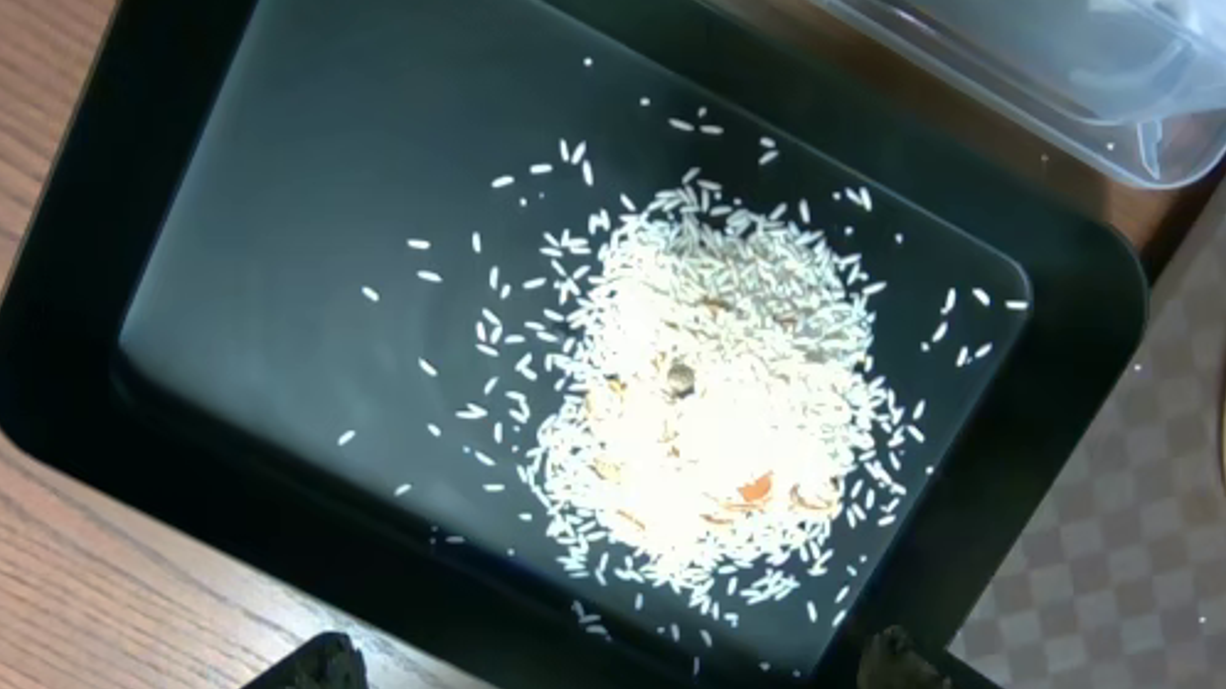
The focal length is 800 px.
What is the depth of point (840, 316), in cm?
24.3
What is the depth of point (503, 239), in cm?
24.2
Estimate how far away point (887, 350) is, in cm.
24.5
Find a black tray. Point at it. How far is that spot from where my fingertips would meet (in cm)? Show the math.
Where the fingertips would meet: pixel (598, 673), depth ≈ 9.5 cm
Black tray: pixel (193, 353), depth ≈ 25.1 cm
Forward = object depth − fingertip depth = 25.1 − 9.5 = 15.6 cm
Right of the fingertips ≈ -12.9 cm
Down from the fingertips ≈ -4.5 cm
Distance = √(forward² + right² + down²) = √(15.6² + (-12.9)² + (-4.5)²) = 20.7 cm
